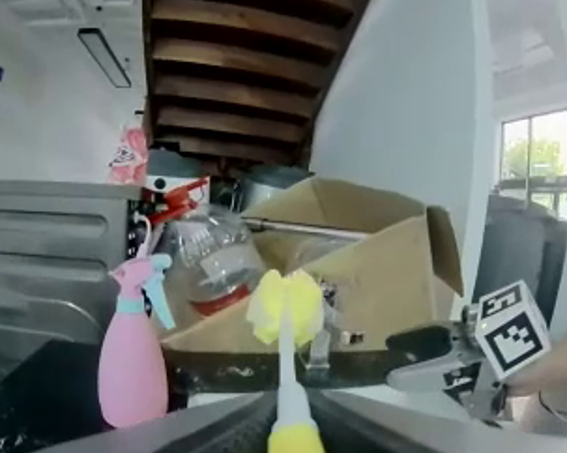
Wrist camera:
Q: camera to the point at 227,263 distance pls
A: 71.0 centimetres
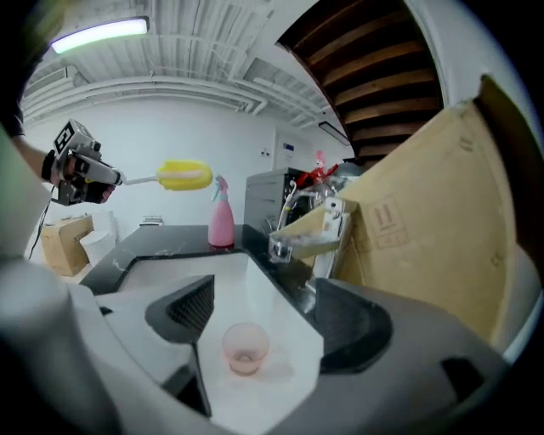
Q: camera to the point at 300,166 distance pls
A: 274.1 centimetres
